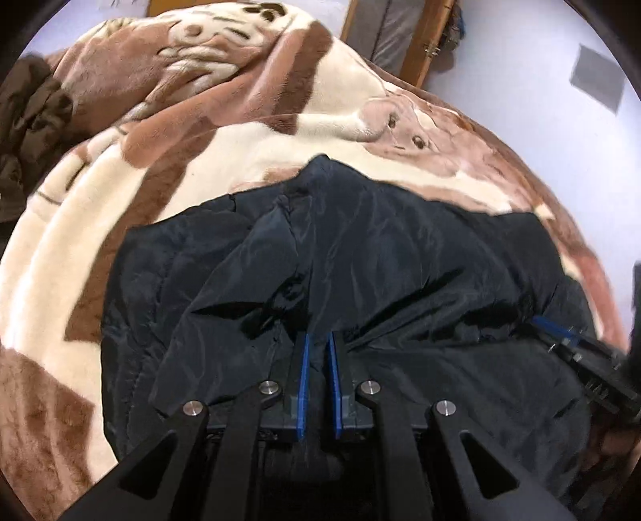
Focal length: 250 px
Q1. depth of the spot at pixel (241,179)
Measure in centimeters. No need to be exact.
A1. 25 centimeters

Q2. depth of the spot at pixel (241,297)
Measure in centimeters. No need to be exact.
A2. 10 centimeters

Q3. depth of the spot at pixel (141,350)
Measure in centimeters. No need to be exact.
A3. 9 centimeters

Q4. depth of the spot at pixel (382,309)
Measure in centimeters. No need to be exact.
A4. 12 centimeters

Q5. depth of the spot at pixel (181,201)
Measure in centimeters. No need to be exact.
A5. 22 centimeters

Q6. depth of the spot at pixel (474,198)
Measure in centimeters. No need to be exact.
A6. 34 centimeters

